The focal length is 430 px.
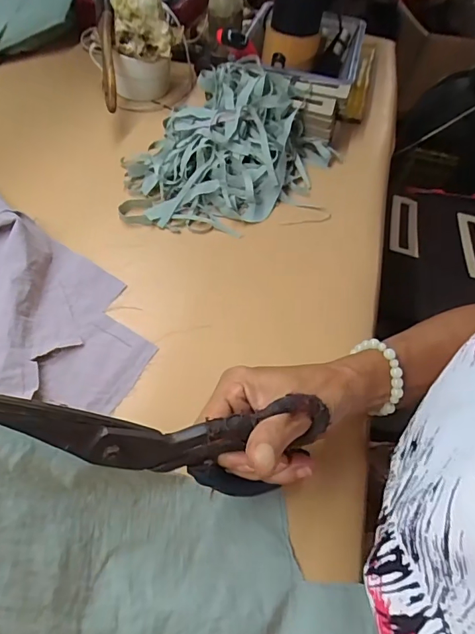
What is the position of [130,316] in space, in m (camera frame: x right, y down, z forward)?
(-0.096, -0.002, 0.385)

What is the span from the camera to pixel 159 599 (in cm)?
23.6

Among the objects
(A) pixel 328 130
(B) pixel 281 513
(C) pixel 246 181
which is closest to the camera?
(B) pixel 281 513

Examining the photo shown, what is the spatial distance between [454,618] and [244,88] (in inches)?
20.12

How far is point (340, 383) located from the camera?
278 mm

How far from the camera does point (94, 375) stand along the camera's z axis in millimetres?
344

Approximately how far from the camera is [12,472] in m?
0.201

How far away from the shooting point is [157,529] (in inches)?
10.05

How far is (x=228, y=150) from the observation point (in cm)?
46.4

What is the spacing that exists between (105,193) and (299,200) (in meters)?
0.224

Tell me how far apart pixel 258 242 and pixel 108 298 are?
16.8cm

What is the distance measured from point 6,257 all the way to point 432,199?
76.1cm

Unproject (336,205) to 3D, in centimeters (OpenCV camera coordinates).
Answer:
(11.3, -13.0, 49.9)

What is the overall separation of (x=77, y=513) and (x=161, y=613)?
2.61 inches

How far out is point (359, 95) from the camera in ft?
2.111

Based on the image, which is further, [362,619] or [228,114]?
[228,114]

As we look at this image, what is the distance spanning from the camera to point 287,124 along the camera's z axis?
19.51 inches

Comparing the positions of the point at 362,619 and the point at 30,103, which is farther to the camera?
the point at 30,103

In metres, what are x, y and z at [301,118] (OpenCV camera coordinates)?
(0.079, -0.246, 0.521)

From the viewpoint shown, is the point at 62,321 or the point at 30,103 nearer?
the point at 62,321

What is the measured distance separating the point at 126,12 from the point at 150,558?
56.2 cm

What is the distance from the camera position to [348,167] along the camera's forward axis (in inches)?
21.32

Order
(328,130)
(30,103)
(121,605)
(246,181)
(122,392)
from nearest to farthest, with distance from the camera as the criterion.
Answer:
(121,605) → (122,392) → (246,181) → (328,130) → (30,103)
